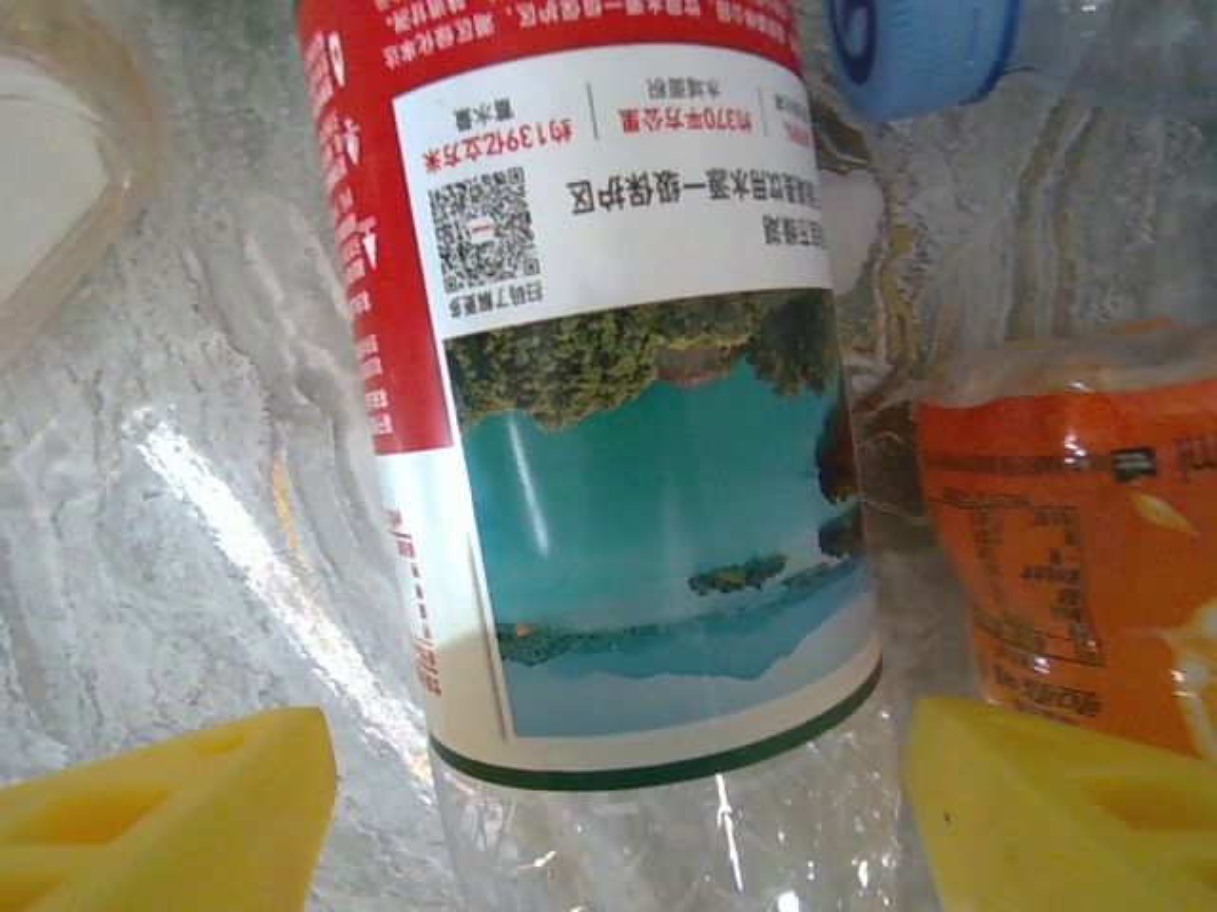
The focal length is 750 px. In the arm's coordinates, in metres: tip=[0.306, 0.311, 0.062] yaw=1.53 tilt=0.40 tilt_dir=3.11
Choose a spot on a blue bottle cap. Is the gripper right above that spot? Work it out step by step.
Blue bottle cap: pixel (915, 48)
Where the gripper would land: (619, 737)
Error right in the picture ≈ 0.039 m
Error up in the picture ≈ 0.087 m
Picture right, in the arm's axes = (cos(yaw), sin(yaw)) = (cos(1.53), sin(1.53)) = (0.041, 0.999)
Picture up, in the arm's axes = (-sin(yaw), cos(yaw)) = (-0.999, 0.041)
Move = error right · picture right + error up · picture up = 0.039 · (0.041, 0.999) + 0.087 · (-0.999, 0.041) = (-0.085, 0.043) m
Target = tip + move = (0.306, 0.311) + (-0.085, 0.043) = (0.221, 0.354) m
Distance to move = √((-0.085)² + 0.043²) = 0.095 m
Lined up (within 0.02 m)? 0.095 ≥ 0.02, so no
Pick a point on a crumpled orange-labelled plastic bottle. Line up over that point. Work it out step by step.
Crumpled orange-labelled plastic bottle: pixel (1065, 551)
Where the gripper would land: (619, 737)
Error right in the picture ≈ 0.054 m
Error up in the picture ≈ 0.023 m
Picture right, in the arm's axes = (cos(yaw), sin(yaw)) = (cos(1.53), sin(1.53)) = (0.041, 0.999)
Picture up, in the arm's axes = (-sin(yaw), cos(yaw)) = (-0.999, 0.041)
Move = error right · picture right + error up · picture up = 0.054 · (0.041, 0.999) + 0.023 · (-0.999, 0.041) = (-0.021, 0.055) m
Target = tip + move = (0.306, 0.311) + (-0.021, 0.055) = (0.285, 0.366) m
Distance to move = √((-0.021)² + 0.055²) = 0.059 m
Lined up before moving (within 0.02 m)? 0.059 ≥ 0.02, so no
